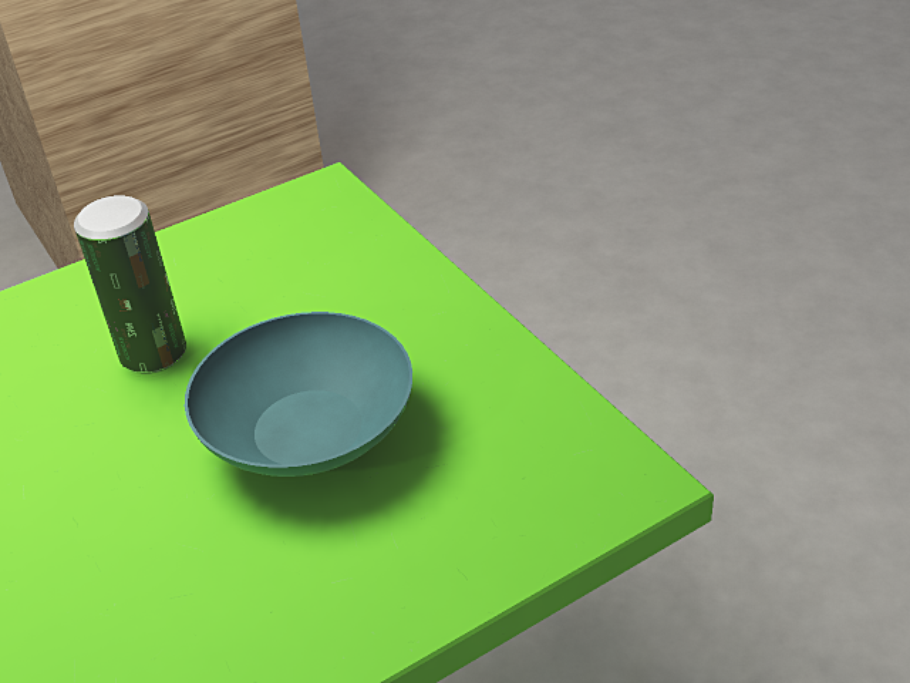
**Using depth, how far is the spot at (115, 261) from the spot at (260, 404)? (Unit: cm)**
14.5 centimetres

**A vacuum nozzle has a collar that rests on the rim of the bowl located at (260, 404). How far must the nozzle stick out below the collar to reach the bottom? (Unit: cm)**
4.2 centimetres

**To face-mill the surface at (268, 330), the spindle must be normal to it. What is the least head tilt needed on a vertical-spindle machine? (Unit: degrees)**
68 deg

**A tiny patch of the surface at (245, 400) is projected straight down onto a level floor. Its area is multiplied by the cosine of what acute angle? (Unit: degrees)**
37 deg

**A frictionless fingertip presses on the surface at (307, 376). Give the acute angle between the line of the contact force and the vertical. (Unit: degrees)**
36 deg

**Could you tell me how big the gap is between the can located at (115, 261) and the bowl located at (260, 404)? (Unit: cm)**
5.8 centimetres

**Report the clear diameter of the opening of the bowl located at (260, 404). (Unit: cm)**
15.4 centimetres

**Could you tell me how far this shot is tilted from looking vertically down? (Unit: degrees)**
50 deg

